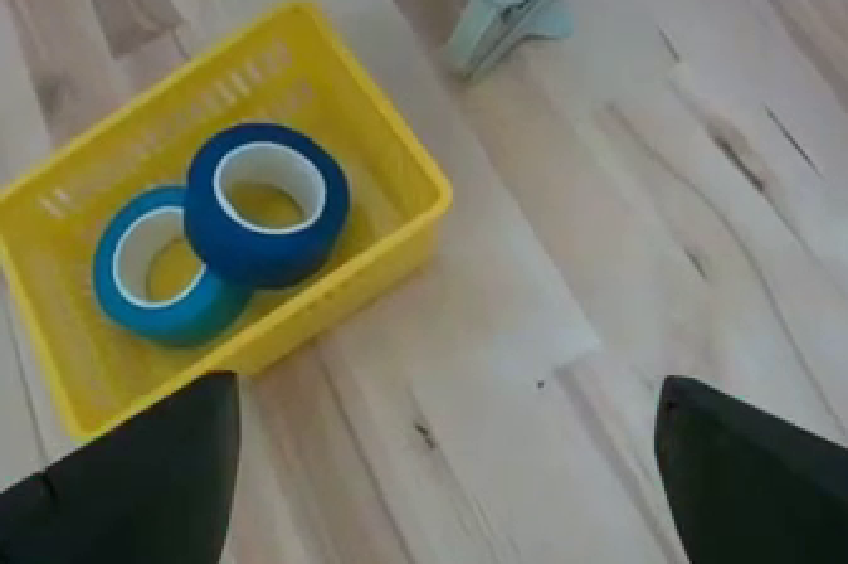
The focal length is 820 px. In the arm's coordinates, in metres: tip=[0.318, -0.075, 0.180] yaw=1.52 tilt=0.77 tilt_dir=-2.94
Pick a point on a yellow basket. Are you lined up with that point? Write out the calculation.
Yellow basket: pixel (280, 74)
Spot straight below the gripper: (535, 524)
Offset right in the picture ≈ -0.087 m
Offset up in the picture ≈ 0.175 m
Picture right, in the arm's axes = (cos(yaw), sin(yaw)) = (cos(1.52), sin(1.52)) = (0.051, 0.999)
Picture up, in the arm's axes = (-sin(yaw), cos(yaw)) = (-0.999, 0.051)
Move = offset right · picture right + offset up · picture up = -0.087 · (0.051, 0.999) + 0.175 · (-0.999, 0.051) = (-0.179, -0.078) m
Target = tip + move = (0.318, -0.075) + (-0.179, -0.078) = (0.139, -0.153) m
Length of the move = √((-0.179)² + (-0.078)²) = 0.195 m
Lined up (within 0.02 m)? 0.195 ≥ 0.02, so no
